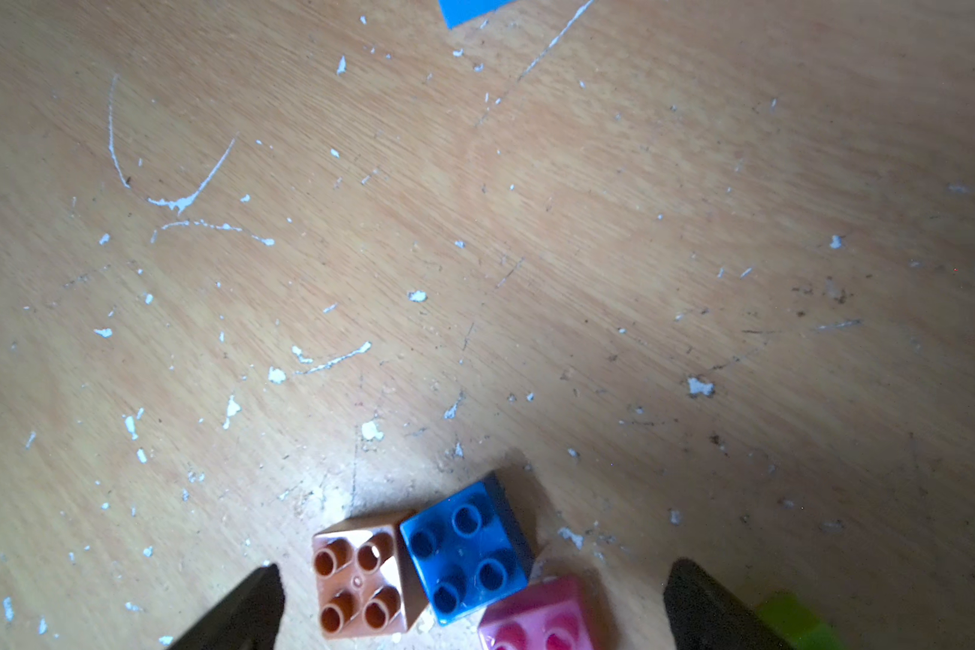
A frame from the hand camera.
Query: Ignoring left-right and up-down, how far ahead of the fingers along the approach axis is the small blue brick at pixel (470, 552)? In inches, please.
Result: 1 inch
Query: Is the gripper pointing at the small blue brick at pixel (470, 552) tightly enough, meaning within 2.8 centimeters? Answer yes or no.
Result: yes
